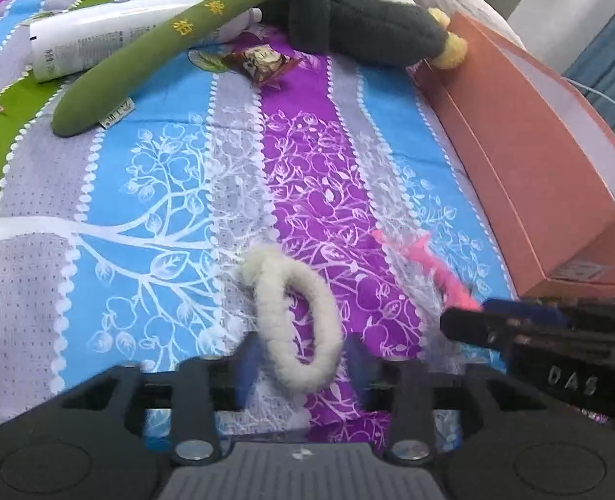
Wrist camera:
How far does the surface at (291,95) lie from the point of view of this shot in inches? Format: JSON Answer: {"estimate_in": 12.6}
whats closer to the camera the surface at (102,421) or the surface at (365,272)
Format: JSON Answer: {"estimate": "surface at (102,421)"}
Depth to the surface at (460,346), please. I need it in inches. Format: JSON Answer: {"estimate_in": 8.8}
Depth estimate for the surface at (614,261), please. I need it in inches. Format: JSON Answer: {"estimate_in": 10.1}
